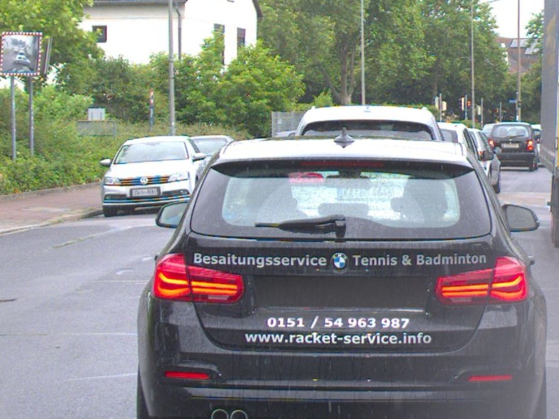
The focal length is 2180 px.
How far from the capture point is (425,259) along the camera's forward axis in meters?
8.59

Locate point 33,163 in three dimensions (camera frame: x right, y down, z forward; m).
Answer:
(-5.10, -0.95, 45.51)

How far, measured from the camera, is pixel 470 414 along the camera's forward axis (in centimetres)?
858

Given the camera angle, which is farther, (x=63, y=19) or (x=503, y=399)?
(x=63, y=19)

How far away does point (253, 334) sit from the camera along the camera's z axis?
8.64 metres

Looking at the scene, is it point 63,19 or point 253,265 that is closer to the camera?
point 253,265

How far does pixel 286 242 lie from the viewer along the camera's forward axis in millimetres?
8667

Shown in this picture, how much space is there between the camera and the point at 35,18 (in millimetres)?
47229

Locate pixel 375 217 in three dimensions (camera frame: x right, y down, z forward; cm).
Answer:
(41, 3, 927)

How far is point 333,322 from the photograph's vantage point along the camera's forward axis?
854 centimetres

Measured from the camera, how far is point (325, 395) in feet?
27.4

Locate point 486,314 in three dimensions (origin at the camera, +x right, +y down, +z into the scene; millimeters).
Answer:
(823, 414, 8636)

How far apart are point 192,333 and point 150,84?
232ft

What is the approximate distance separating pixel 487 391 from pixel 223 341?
1058mm

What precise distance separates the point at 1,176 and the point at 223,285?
111 ft

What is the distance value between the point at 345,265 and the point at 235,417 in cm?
73

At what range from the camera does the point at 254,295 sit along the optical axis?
8682 mm

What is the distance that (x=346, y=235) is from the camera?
8644 mm

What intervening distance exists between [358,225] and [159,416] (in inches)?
49.1

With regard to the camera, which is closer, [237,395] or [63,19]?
[237,395]

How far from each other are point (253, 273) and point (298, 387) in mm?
481
